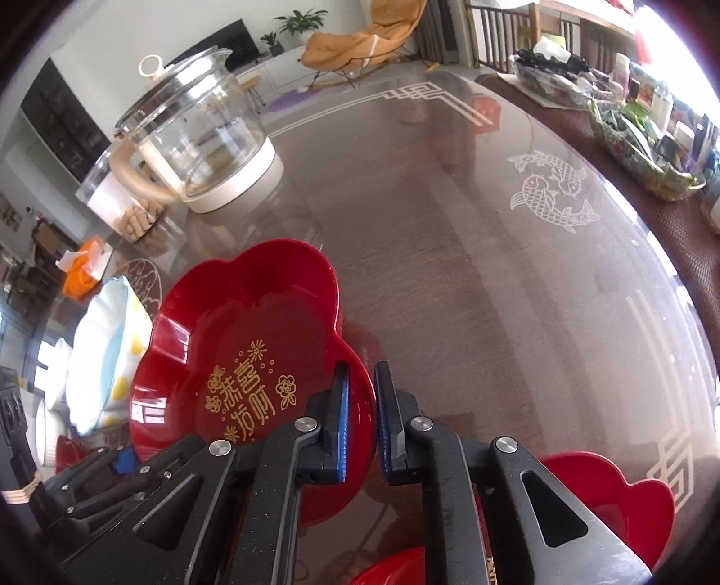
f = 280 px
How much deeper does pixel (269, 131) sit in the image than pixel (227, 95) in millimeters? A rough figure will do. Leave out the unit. 164
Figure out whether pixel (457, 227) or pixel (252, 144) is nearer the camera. pixel (457, 227)
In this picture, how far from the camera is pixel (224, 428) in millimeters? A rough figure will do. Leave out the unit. 154
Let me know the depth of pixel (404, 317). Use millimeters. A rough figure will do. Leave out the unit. 173
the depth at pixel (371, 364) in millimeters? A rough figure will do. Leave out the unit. 164
